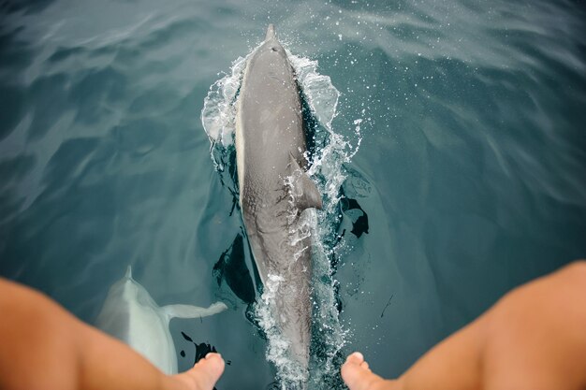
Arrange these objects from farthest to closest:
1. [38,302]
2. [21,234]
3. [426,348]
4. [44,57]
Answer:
[44,57] > [21,234] > [426,348] > [38,302]

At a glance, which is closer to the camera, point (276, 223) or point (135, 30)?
point (276, 223)

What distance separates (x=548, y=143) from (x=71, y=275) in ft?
21.5

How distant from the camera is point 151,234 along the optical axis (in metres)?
4.63

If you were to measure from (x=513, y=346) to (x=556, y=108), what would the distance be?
6296mm

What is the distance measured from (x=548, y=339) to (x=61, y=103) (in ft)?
22.4

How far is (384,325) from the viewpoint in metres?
3.91

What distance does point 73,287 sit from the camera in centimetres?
421

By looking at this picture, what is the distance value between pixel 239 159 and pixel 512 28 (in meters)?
6.21

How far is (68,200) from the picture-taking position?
4895 millimetres

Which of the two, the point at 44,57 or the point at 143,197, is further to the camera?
the point at 44,57

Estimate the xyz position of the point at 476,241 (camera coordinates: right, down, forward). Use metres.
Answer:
(2.18, 0.56, 4.53)

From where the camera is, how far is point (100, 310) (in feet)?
13.1

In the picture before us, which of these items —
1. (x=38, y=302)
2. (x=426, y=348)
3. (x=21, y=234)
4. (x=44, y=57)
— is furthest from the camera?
(x=44, y=57)

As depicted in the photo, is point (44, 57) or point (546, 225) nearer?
point (546, 225)

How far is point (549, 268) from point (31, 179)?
6.51 meters

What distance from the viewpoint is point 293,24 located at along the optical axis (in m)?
7.30

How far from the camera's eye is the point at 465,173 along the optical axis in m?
5.16

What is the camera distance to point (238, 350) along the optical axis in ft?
12.4

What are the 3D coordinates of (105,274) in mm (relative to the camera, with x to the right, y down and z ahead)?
(-2133, 904, 4340)

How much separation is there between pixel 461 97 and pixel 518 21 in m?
3.07

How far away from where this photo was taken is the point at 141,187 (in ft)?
16.4

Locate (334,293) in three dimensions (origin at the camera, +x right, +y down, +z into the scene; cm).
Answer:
(44, 103, 401)
